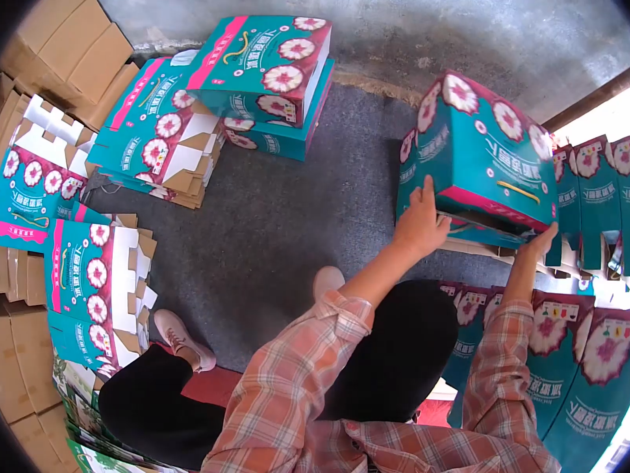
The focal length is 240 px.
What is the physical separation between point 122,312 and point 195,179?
0.49 metres

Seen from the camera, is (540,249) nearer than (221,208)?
Yes

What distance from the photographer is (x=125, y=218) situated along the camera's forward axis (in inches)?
25.84

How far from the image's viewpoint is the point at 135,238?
0.62 metres

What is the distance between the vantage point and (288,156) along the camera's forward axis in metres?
0.73

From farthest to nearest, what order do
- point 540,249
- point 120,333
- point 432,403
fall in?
point 432,403 → point 120,333 → point 540,249

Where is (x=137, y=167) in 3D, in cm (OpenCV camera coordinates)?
(-56.8, -21.6, 59.6)

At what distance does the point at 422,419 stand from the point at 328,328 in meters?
0.82

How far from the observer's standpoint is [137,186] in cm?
68.8

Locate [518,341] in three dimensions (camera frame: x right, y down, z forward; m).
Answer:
(0.318, 0.167, 0.253)

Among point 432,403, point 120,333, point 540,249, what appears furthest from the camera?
point 432,403

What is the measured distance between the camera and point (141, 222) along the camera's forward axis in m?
0.71

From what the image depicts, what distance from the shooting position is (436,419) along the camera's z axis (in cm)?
64.7

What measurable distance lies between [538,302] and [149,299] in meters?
1.01

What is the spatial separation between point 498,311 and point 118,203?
1.19m

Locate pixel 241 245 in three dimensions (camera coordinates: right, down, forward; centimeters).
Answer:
(-22.3, 2.6, 71.6)

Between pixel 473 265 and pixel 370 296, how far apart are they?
0.69 meters

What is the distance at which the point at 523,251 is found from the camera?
0.33 metres

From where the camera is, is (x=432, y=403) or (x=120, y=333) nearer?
(x=120, y=333)

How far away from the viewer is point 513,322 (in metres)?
0.28

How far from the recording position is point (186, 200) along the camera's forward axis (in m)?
0.70

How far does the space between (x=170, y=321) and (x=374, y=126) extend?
94.6 cm

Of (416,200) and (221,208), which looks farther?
(221,208)
